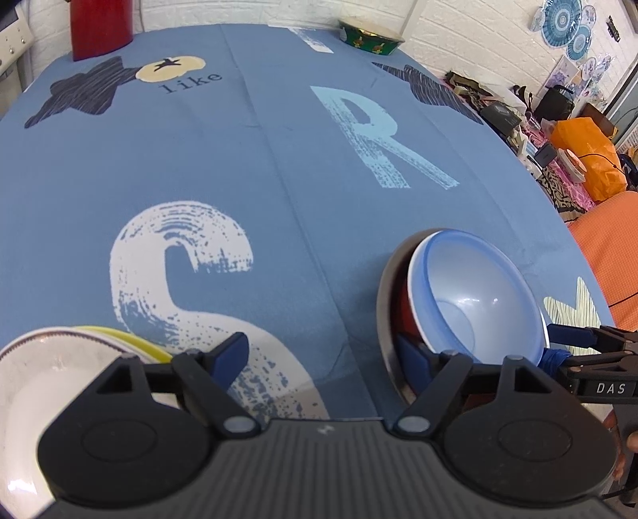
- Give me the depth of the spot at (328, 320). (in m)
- 0.187 m
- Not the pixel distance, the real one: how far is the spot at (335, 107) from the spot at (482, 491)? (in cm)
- 37.8 cm
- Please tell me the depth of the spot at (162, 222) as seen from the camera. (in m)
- 0.190 m
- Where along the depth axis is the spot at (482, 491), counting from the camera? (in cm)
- 3.7 cm
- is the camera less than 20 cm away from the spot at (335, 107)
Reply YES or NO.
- NO
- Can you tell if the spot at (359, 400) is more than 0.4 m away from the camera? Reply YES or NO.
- NO
